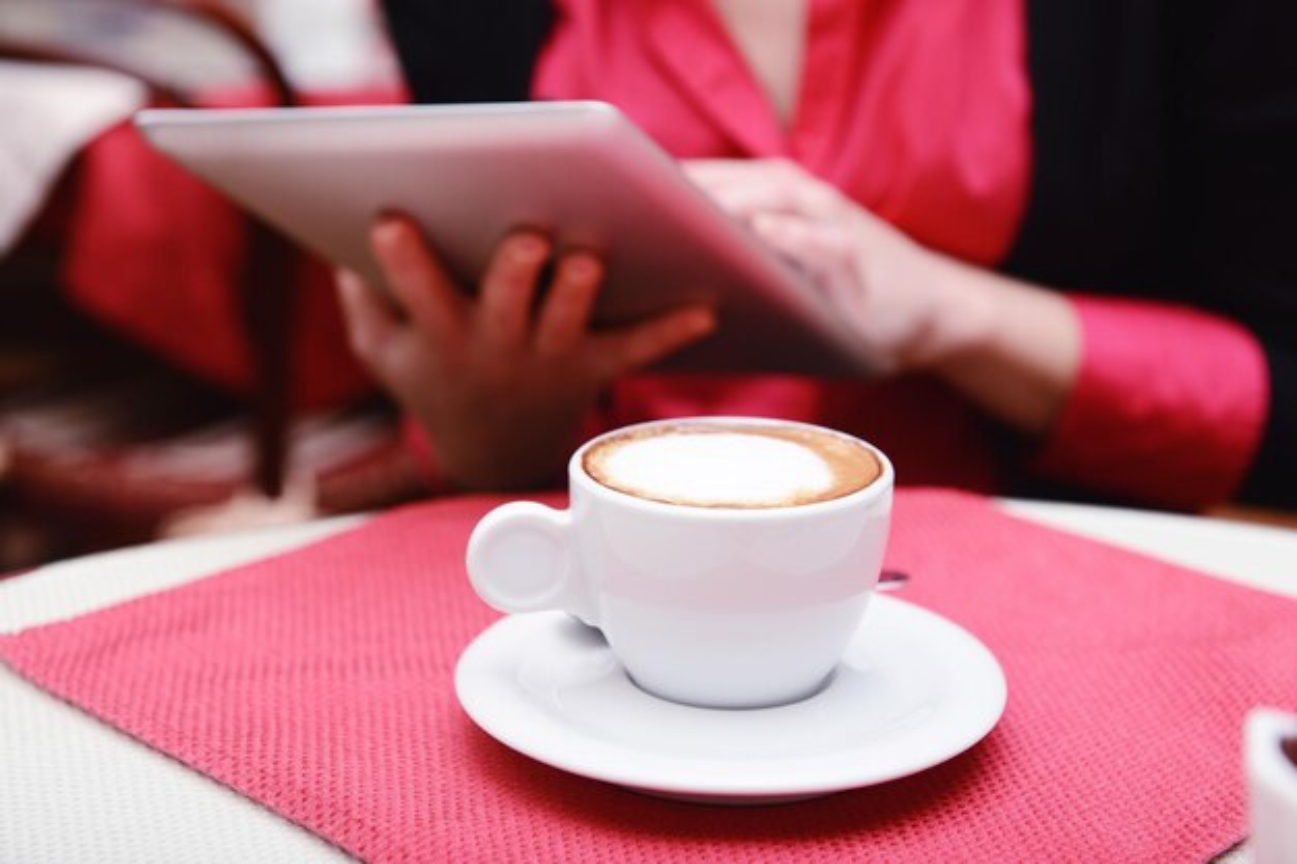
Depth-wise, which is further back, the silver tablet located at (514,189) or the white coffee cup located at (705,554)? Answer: The silver tablet
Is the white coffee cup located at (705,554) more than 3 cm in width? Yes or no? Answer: Yes
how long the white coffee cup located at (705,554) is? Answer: Around 10.7 cm
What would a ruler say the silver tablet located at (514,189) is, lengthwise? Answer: Around 26.6 cm
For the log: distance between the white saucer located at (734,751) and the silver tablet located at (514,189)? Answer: Around 25.4 cm
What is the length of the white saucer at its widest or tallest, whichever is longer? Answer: Around 13.9 cm
